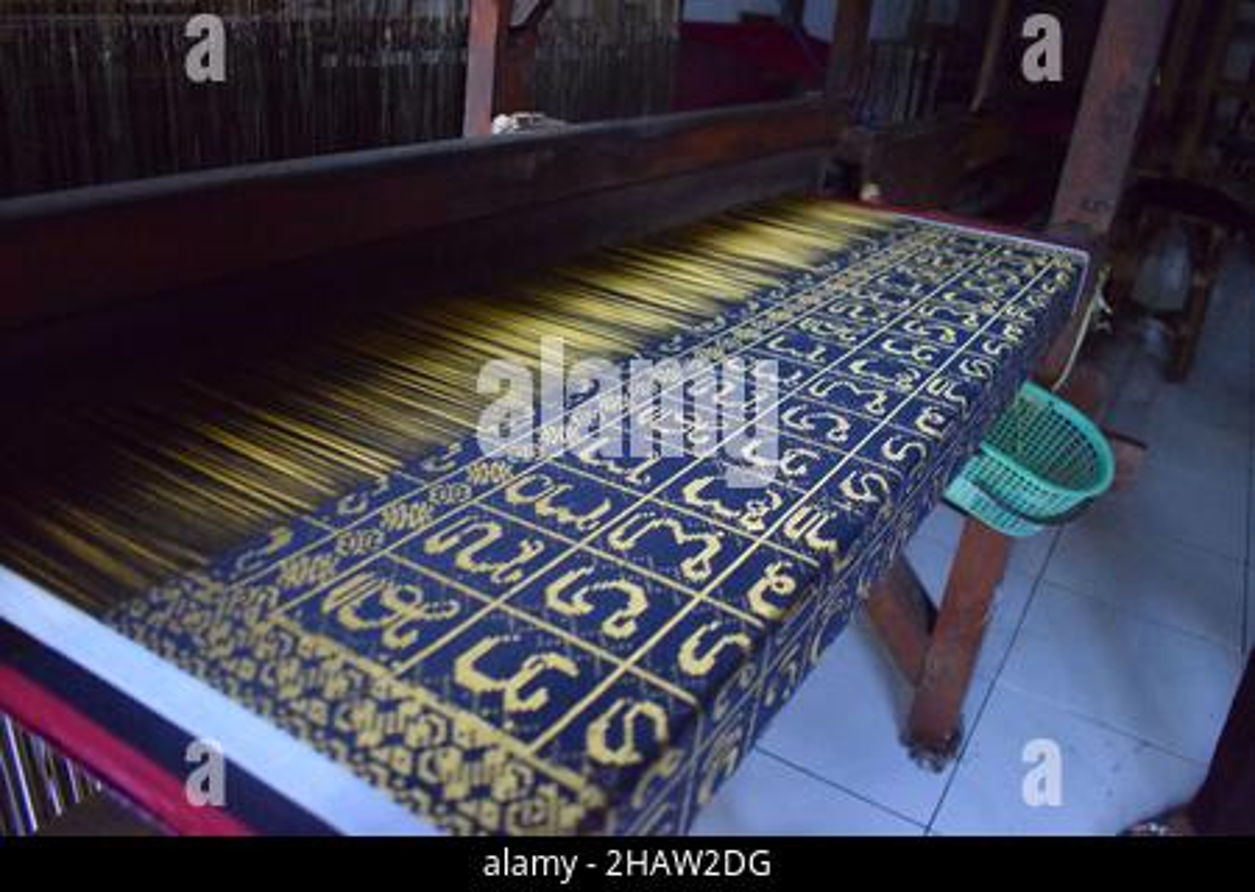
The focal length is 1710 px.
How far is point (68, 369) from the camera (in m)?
1.659
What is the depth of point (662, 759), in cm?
140.1
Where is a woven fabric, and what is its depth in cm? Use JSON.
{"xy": [628, 556], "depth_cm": 155.4}
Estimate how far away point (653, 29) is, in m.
2.666
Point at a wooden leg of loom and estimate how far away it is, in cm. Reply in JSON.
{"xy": [941, 636], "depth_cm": 271.5}
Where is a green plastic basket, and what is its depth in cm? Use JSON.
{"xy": [1036, 466], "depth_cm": 253.7}
